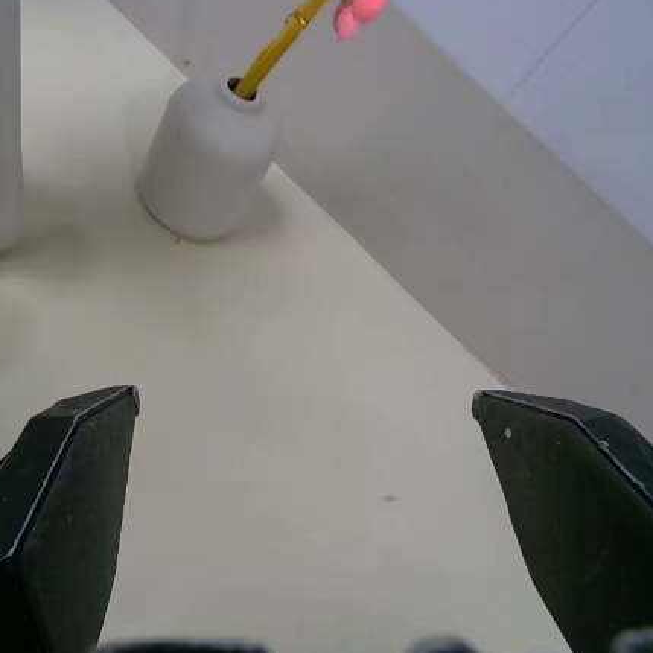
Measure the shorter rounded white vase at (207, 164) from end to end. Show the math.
Real span ≈ 9.5 cm
Edge pixels: (179, 234), (235, 95)
Span in the image = √((235 − 179)² + (234 − 95)²) = 150 px
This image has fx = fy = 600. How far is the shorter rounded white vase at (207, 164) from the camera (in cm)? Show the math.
Depth = focal length × real span ÷ span in the image = 600 × 9.5 ÷ 150 = 38.0 cm
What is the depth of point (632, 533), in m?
0.065
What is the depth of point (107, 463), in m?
0.085
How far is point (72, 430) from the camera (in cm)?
7.5
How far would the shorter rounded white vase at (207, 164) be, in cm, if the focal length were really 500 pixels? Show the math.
Depth = focal length × real span ÷ span in the image = 500 × 9.5 ÷ 150 = 31.7 cm
